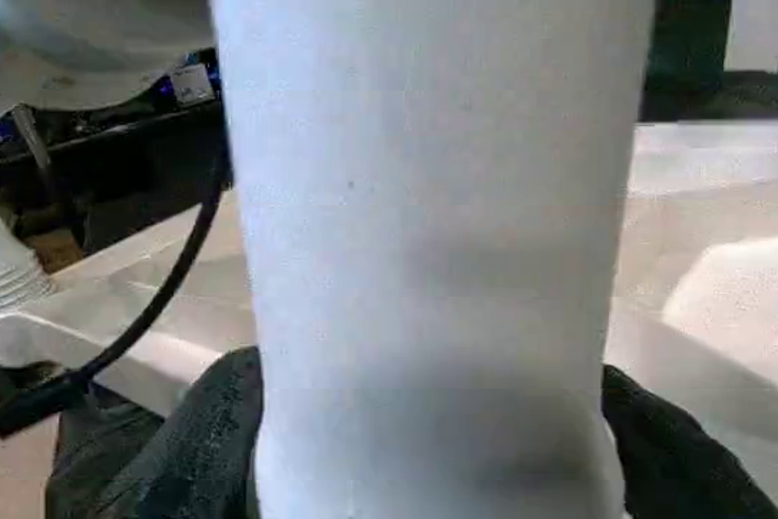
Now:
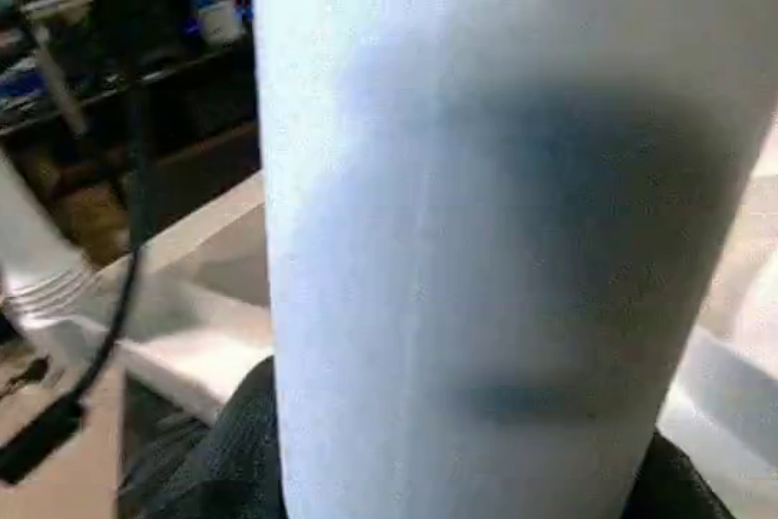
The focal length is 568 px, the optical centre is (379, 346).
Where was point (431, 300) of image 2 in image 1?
out of view
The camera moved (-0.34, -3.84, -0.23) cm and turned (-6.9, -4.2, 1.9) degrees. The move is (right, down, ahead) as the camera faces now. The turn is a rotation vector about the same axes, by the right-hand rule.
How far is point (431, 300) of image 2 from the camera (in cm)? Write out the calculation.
Same point in image 1: out of view, so can't triangulate
Depth ≈ 4.8 cm
